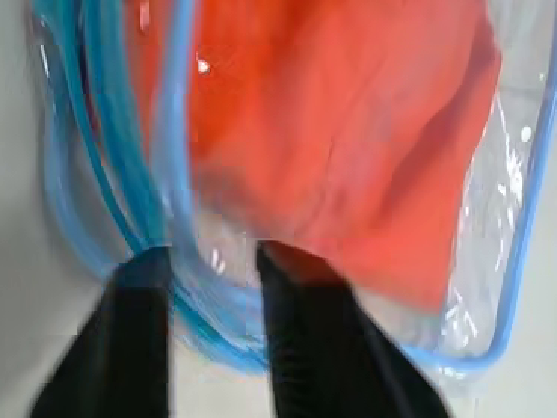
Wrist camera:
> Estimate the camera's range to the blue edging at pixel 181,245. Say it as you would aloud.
Four inches.
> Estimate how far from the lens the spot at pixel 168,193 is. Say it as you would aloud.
Four inches.
